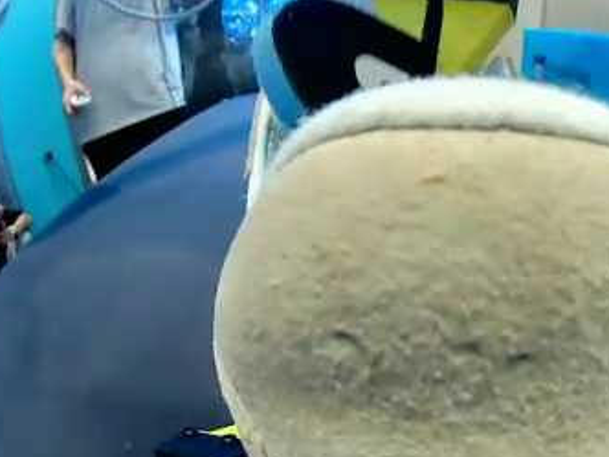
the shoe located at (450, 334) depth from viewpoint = 41 mm
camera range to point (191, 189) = 385 mm
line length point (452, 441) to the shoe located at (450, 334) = 15 mm
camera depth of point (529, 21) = 1653 mm
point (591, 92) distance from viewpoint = 318 mm
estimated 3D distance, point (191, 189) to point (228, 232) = 123 mm
